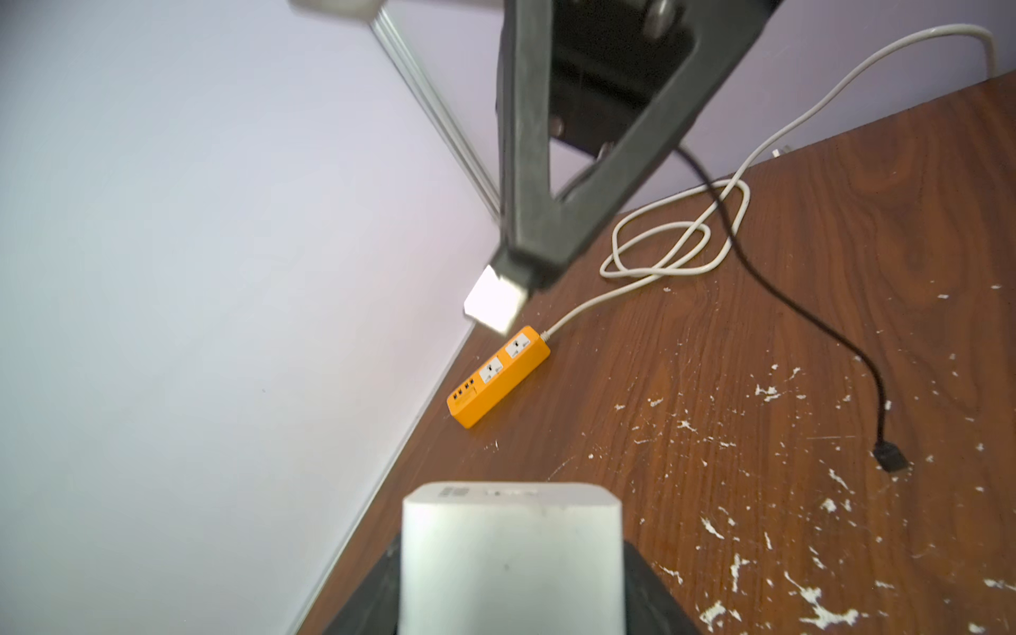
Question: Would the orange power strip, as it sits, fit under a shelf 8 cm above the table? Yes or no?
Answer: Yes.

